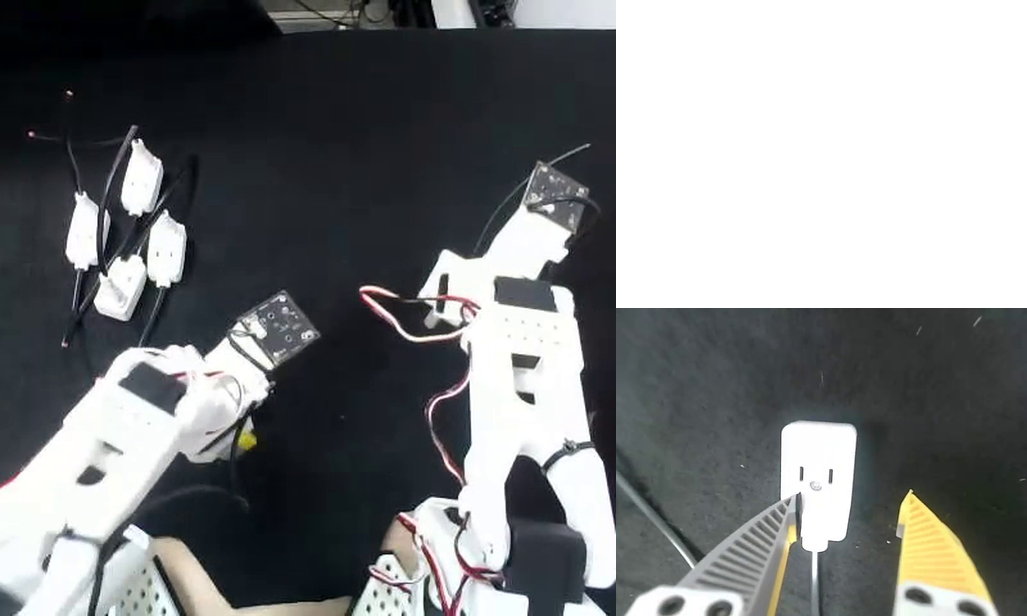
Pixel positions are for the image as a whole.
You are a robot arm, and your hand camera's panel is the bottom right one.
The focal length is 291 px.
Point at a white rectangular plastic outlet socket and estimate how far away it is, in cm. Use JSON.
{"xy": [818, 477], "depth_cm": 12.0}
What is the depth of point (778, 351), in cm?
13.1
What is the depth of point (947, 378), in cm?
12.5
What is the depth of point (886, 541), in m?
0.14
